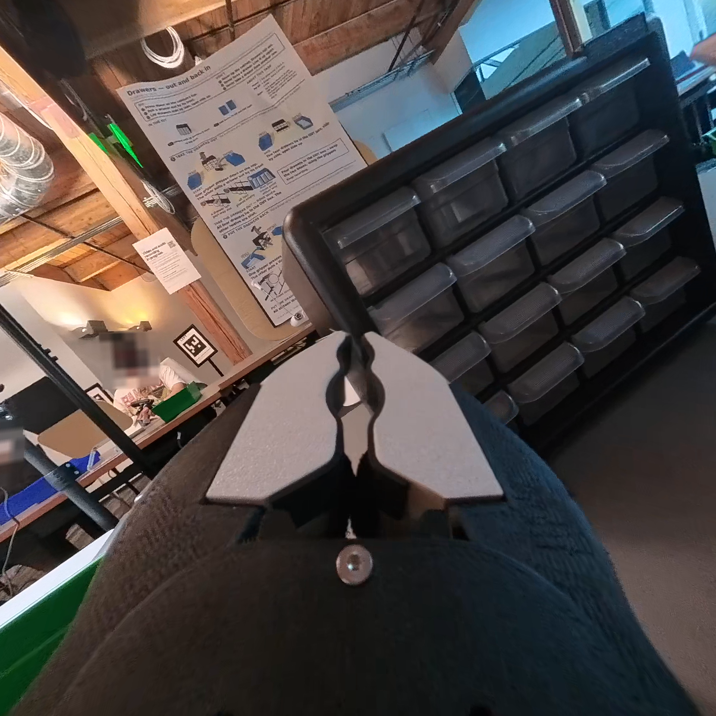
- depth of the black pole at column 73, row 391
Tell me briefly.
- The black pole at column 73, row 391 sits about 1.19 m away.
- Relative to the camera, is the instruction poster at column 240, row 155 nearer than the black cabinet at column 515, row 248?
- No.
- How far does point column 56, row 195 lie from the point of view of this shot? Tell me briefly.
- Around 3.14 m.
- Check: point column 611, row 471 nearer than 0.08 m to camera?
- No.
